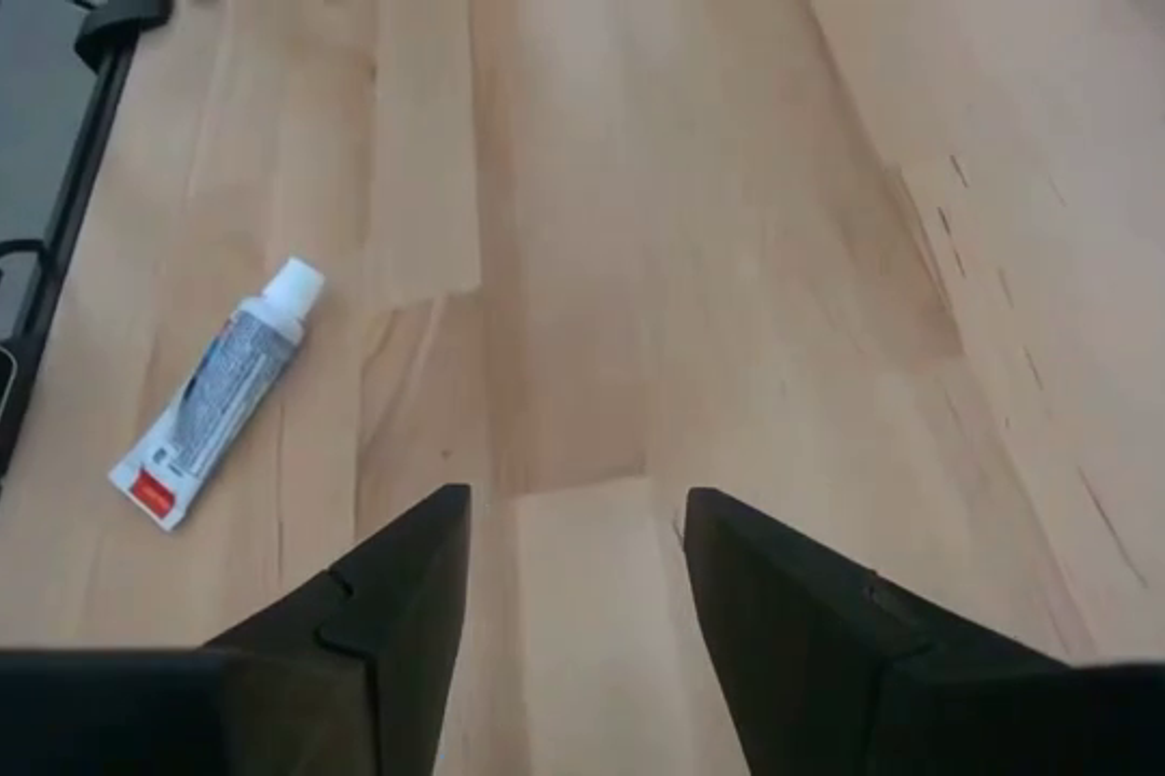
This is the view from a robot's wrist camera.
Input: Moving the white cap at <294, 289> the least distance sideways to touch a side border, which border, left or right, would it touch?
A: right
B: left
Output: B
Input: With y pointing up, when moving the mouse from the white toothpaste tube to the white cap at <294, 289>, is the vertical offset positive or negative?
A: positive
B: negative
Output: A
